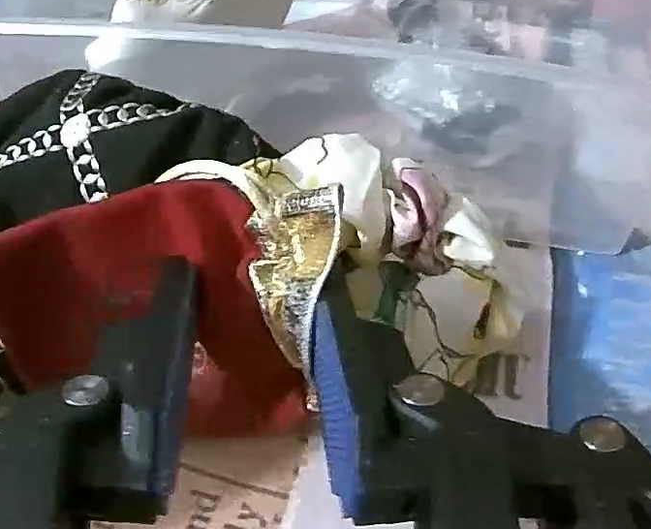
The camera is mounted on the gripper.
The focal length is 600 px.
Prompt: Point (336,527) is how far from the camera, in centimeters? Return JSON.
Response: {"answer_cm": 14.0}

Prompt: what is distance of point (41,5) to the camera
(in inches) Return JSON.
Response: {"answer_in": 8.4}

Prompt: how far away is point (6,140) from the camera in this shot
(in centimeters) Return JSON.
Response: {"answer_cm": 14.9}

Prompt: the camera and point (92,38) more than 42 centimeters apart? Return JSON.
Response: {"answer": false}

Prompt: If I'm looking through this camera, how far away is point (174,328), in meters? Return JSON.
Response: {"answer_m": 0.097}

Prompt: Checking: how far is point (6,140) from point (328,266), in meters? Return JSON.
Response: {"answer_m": 0.102}

